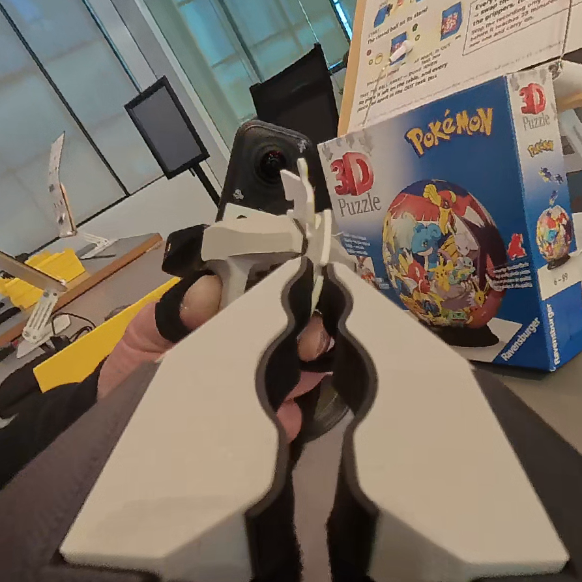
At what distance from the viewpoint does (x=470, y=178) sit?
354mm

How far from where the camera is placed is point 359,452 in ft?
0.251

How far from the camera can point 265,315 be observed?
0.108 metres

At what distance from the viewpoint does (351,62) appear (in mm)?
581

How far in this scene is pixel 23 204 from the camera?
504.5cm

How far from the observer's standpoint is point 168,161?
212.2cm
